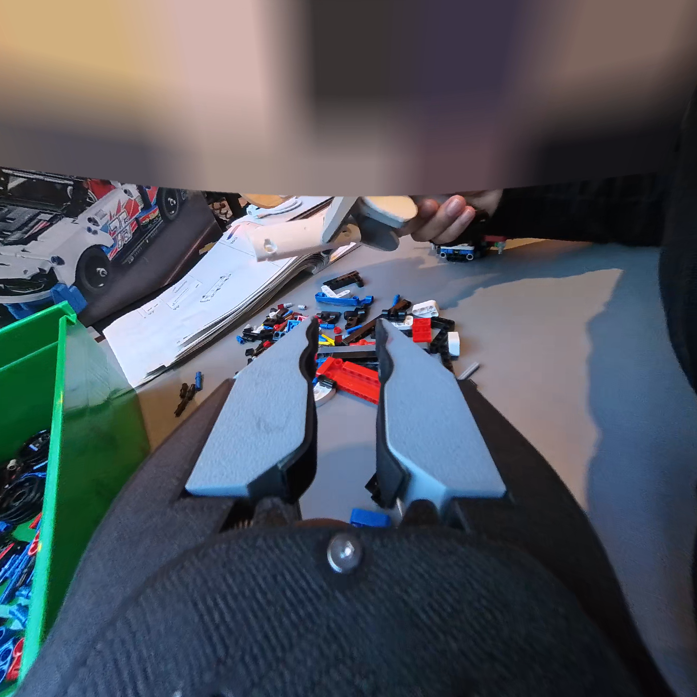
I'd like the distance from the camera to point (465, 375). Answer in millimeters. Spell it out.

two hundred twenty-two millimetres

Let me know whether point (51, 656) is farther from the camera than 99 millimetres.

no

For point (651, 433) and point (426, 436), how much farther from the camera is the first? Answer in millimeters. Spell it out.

ninety-five millimetres

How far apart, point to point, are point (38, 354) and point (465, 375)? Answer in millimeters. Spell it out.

three hundred forty-six millimetres

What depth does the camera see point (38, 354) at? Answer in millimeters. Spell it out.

two hundred forty-one millimetres

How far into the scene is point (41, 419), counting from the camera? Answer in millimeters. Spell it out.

two hundred sixty millimetres

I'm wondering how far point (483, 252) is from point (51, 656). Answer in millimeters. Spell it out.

three hundred ninety-four millimetres

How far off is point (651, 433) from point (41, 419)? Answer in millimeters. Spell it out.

four hundred fifty-eight millimetres

